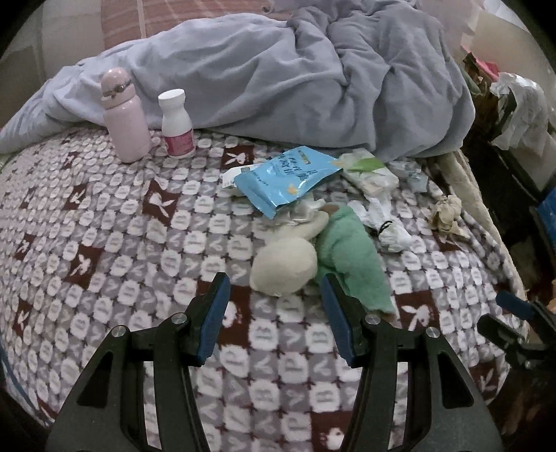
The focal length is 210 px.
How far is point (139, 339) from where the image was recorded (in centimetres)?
6.5

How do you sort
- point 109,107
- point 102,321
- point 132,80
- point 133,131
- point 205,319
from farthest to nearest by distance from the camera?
point 132,80 > point 133,131 > point 109,107 > point 102,321 > point 205,319

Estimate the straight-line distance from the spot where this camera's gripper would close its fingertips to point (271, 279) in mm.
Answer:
35

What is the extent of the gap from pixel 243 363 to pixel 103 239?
21.7cm

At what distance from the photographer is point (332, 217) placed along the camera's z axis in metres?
0.194

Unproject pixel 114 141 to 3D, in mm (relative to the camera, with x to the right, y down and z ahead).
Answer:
(-263, -140, 258)

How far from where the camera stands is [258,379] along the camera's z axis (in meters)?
0.141

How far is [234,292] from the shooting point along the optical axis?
0.187 metres

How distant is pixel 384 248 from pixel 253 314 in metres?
0.164

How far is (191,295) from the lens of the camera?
180 millimetres

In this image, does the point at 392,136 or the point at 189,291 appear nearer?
the point at 189,291

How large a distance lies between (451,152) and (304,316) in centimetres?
36.7

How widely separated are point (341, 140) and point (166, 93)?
26.2 centimetres

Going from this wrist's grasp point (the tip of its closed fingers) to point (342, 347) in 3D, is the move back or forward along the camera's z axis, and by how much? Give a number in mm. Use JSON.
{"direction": "back", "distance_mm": 56}

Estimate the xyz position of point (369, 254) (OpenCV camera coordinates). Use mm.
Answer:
(81, 23, 170)

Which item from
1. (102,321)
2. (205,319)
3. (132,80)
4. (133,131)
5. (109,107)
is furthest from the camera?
(132,80)

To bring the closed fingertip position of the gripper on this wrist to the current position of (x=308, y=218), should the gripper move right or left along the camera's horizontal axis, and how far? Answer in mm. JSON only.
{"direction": "right", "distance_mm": 29}

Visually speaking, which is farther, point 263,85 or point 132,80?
point 132,80

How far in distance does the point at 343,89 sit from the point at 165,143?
0.903 feet

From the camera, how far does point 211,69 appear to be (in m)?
0.249

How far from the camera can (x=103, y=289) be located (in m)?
0.165

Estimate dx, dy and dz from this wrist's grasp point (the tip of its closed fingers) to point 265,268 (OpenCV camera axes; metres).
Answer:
(-0.007, -0.002, 0.036)

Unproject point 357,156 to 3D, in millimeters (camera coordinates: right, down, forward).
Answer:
(114, -98, 268)

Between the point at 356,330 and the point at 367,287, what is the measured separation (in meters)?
0.101

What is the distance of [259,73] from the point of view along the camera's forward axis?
0.767 ft

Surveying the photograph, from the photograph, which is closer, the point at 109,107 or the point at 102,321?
the point at 102,321

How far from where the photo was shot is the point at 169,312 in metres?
0.165
